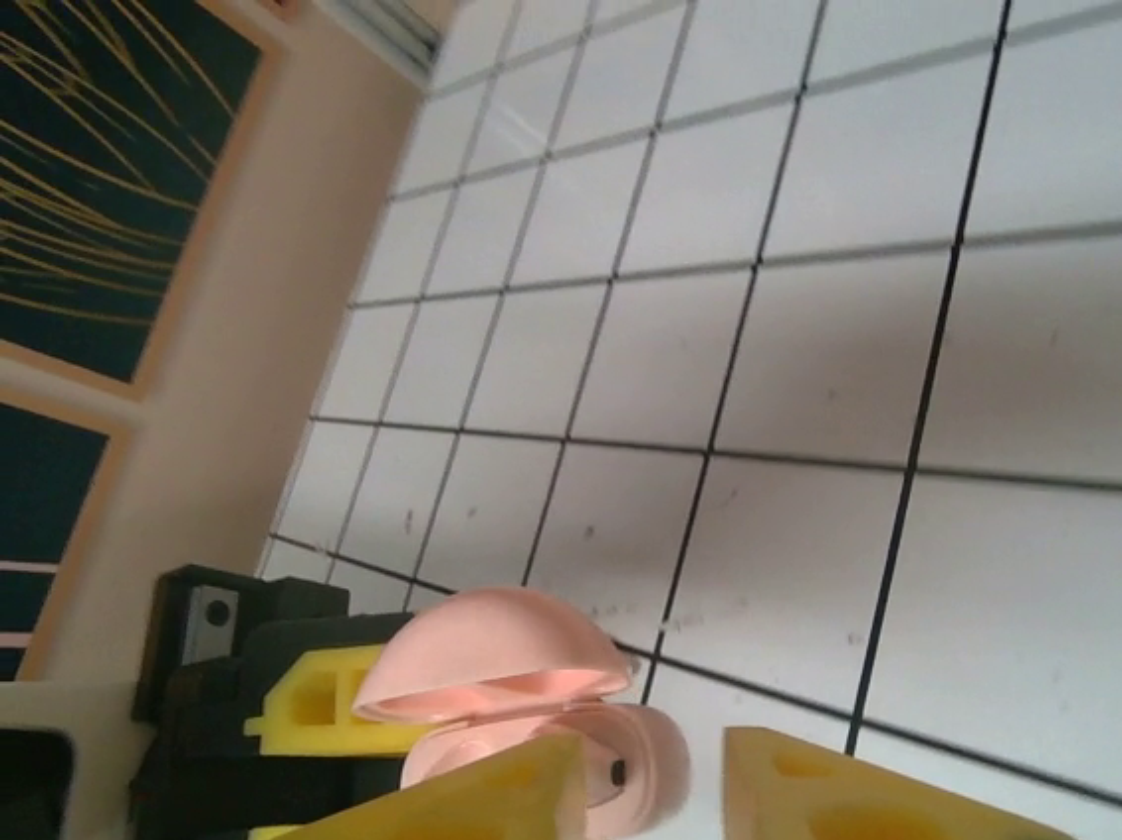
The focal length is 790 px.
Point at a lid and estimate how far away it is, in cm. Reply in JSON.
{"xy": [496, 652], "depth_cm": 11.4}
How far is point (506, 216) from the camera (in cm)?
54.9
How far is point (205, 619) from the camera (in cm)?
17.7
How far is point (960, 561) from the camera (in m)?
0.290
